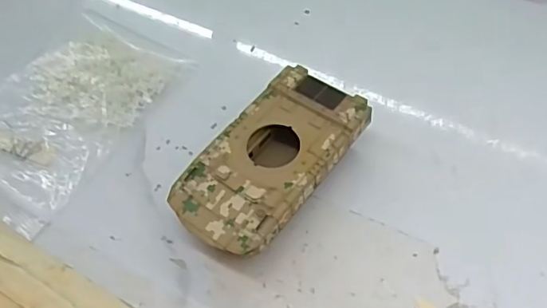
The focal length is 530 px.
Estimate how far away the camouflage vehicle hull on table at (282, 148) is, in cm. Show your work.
Edges: (331, 85), (200, 237)
Physical span ≈ 9.4 cm
Span in the image = √((331 - 200)² + (237 - 85)²) = 201 px
Distance = focal length × physical span / span in the image = 530 × 9.4 / 201 = 24.8 cm
